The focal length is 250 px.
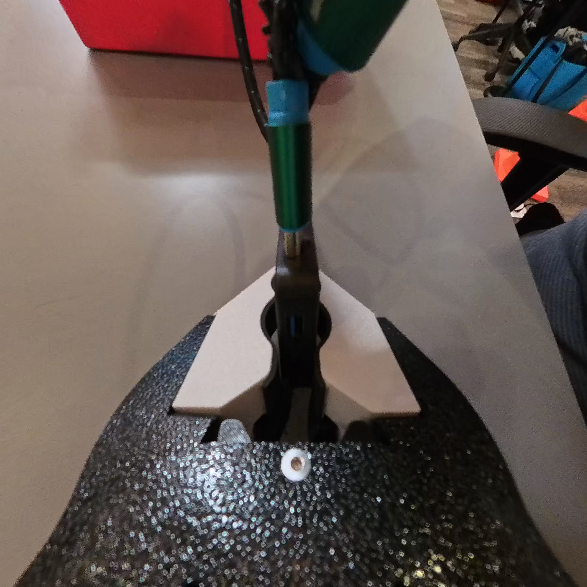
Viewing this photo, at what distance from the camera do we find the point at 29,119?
7.55 inches

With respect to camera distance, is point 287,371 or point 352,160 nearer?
point 287,371

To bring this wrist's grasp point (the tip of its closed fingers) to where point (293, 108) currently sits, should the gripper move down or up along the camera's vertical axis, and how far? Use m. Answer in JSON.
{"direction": "up", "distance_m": 0.025}

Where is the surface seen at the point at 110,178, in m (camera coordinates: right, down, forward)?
(-0.134, -0.084, 0.181)

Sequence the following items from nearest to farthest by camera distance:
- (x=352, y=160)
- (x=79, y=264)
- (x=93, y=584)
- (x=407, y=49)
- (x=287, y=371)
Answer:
(x=93, y=584)
(x=287, y=371)
(x=79, y=264)
(x=352, y=160)
(x=407, y=49)

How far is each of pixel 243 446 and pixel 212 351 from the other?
0.113 feet

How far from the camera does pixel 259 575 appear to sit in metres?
0.037

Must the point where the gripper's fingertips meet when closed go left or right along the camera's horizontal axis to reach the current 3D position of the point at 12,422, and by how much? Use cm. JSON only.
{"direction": "left", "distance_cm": 13.4}

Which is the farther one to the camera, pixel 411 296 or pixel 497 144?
pixel 497 144

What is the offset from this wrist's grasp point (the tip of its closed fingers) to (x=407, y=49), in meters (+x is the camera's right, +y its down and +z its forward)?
(0.153, -0.312, 0.178)

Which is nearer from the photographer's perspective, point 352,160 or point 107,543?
point 107,543

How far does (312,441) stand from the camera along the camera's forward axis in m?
0.133

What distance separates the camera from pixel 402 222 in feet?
0.672

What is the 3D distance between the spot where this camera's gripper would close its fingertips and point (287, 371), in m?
0.073

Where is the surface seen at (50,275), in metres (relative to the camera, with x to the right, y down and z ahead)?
(-0.145, -0.011, 0.147)

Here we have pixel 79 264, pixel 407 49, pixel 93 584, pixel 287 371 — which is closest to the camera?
pixel 93 584

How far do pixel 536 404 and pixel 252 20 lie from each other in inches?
15.29

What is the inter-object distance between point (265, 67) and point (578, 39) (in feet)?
8.555

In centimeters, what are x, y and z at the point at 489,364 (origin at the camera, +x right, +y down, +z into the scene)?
(13.1, 4.7, 16.5)

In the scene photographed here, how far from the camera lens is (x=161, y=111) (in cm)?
21.6

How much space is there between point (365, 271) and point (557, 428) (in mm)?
152

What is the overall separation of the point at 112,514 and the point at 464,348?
0.192m

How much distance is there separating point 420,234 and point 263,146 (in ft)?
0.508

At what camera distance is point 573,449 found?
0.491 ft

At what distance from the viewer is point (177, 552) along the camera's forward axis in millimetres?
39

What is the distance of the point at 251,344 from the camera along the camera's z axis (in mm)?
83

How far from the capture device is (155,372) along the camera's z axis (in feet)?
0.239
